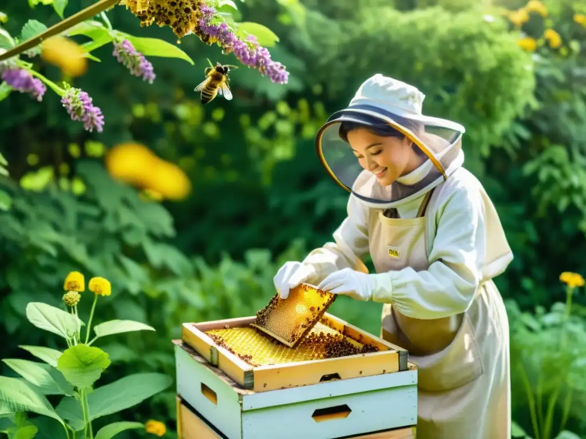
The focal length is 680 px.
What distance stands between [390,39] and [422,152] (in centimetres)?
264

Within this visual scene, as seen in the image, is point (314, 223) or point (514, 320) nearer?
point (514, 320)

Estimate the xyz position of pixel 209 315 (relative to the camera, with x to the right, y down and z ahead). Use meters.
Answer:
(-0.47, 0.54, 3.86)

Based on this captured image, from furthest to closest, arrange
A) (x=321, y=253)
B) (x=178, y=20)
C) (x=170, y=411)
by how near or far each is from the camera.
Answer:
(x=170, y=411), (x=321, y=253), (x=178, y=20)

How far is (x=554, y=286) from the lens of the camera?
4.93m

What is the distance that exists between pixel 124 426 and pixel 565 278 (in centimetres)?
213

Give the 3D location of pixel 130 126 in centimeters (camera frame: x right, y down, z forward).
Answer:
(-117, -67, 495)

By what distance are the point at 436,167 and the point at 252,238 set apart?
11.1 feet

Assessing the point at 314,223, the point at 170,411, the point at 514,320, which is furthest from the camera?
the point at 314,223

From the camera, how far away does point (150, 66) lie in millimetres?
2004

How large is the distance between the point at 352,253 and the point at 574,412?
69.4 inches

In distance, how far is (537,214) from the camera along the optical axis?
4762 millimetres

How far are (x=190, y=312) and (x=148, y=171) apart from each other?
151cm

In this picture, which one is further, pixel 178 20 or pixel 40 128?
pixel 40 128

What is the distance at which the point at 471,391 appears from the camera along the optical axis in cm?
219

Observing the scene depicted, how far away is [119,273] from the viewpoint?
365 centimetres

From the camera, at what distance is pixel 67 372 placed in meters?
2.00

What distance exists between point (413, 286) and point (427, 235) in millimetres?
223

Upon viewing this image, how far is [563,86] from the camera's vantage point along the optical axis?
4.98m

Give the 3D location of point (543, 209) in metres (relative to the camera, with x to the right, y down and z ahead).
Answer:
(1.72, -0.07, 4.70)

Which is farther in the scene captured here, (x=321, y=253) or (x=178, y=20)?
(x=321, y=253)

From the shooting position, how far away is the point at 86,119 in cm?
172

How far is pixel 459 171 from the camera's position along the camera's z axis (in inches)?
83.8
